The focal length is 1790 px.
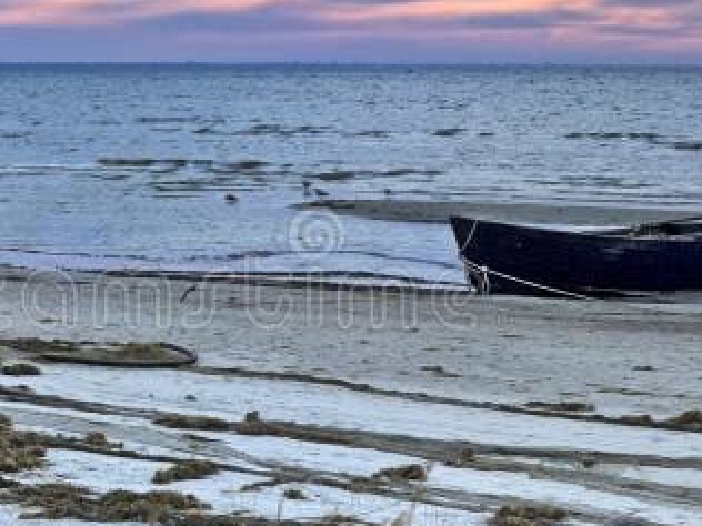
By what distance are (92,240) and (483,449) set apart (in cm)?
1625

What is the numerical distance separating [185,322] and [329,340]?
5.11ft

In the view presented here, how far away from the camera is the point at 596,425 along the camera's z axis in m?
10.8

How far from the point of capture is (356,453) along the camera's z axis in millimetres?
9145

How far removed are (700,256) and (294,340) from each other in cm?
685

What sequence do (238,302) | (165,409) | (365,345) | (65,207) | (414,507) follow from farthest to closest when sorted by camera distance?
(65,207) → (238,302) → (365,345) → (165,409) → (414,507)

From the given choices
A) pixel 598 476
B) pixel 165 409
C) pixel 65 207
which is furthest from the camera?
pixel 65 207

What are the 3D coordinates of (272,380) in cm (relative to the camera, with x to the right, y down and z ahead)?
(-53, 80, 1213)

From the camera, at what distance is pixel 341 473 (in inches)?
336

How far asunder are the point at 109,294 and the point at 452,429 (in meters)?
8.39

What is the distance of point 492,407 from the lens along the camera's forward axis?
11.4 meters

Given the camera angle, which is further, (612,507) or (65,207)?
(65,207)

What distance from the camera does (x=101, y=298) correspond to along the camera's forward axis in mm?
17577

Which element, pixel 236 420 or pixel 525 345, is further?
pixel 525 345

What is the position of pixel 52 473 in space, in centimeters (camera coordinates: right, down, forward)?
(-137, 97, 813)

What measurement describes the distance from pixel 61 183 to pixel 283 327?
23177 mm

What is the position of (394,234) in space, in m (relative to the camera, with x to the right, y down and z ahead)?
(0.64, -0.43, 26.75)

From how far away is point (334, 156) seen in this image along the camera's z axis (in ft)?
166

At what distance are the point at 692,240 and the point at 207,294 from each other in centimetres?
540

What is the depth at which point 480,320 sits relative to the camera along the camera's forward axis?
1666 centimetres

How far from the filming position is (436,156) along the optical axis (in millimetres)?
51451

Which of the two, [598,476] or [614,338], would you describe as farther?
[614,338]

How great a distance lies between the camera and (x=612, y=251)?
19485 mm
